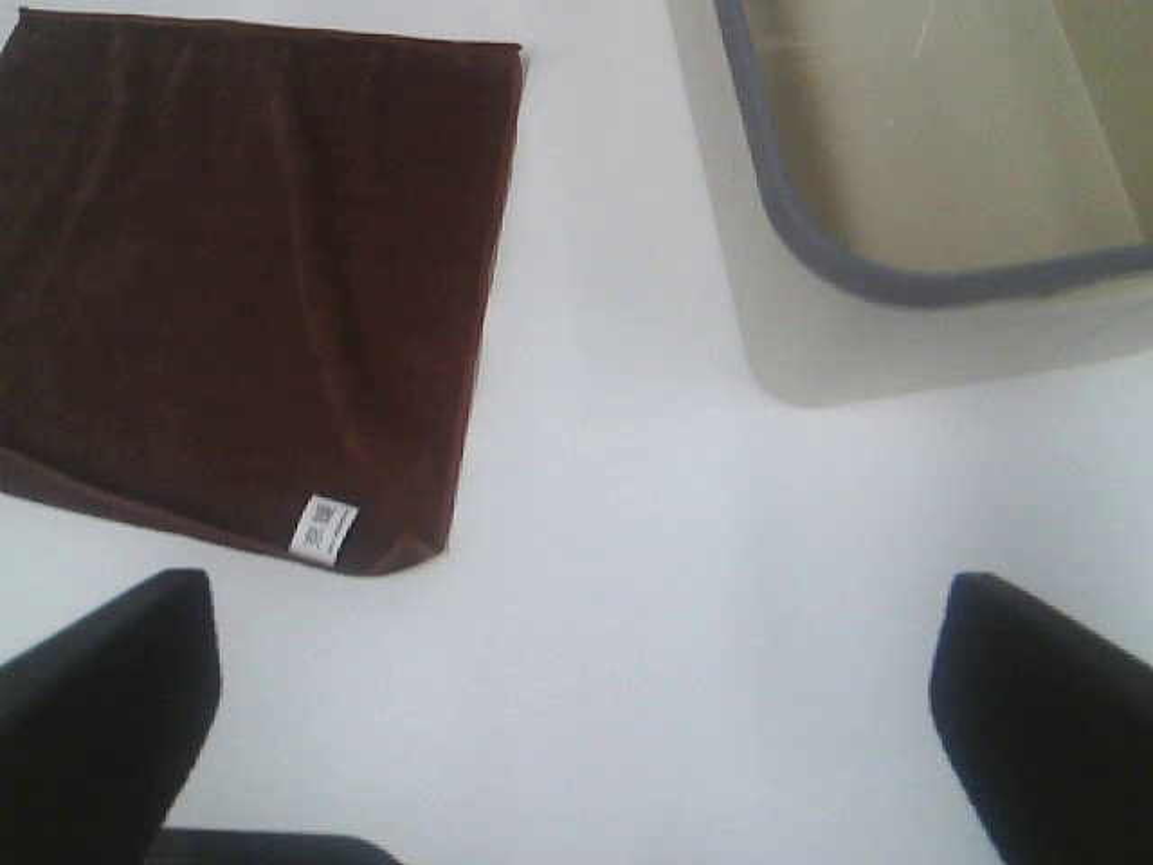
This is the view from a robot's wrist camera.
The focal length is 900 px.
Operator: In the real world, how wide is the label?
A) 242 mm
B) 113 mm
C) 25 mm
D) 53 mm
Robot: C)
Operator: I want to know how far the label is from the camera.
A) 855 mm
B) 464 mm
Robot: B)
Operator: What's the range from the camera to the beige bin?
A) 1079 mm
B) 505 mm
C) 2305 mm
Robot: B)
